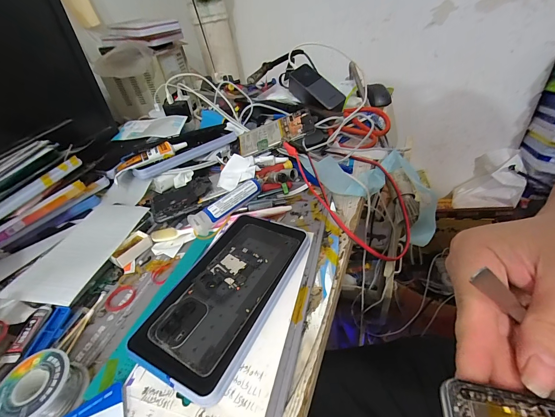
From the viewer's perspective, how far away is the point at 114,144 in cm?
54.1

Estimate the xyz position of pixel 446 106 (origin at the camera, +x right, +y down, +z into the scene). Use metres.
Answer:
(0.528, -0.319, 0.855)

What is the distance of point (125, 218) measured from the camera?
38.0cm

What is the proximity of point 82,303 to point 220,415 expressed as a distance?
0.686 feet

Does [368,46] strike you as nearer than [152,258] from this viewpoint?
No

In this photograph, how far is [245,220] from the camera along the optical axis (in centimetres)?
34.6

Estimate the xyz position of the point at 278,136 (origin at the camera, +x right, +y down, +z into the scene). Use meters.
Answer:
(0.002, -0.124, 0.473)

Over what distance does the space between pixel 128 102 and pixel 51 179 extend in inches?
16.10

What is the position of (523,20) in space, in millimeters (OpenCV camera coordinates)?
(640, -488, 712)

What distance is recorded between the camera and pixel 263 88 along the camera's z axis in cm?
70.7

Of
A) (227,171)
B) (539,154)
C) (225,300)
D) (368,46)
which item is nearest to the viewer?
(225,300)

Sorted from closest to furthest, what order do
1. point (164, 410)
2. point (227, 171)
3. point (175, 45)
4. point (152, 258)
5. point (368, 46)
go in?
point (164, 410)
point (152, 258)
point (227, 171)
point (175, 45)
point (368, 46)

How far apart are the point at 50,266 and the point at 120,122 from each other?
48.0 cm

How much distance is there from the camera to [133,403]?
8.36 inches

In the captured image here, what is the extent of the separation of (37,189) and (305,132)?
15.33 inches

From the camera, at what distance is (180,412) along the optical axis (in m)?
0.202

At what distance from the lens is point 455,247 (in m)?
0.179

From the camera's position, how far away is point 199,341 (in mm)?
235

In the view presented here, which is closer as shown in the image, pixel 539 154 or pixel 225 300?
pixel 225 300

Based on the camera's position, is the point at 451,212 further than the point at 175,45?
Yes

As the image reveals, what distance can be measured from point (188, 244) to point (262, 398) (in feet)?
0.675

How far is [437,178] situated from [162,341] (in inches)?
41.86

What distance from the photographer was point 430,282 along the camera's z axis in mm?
801
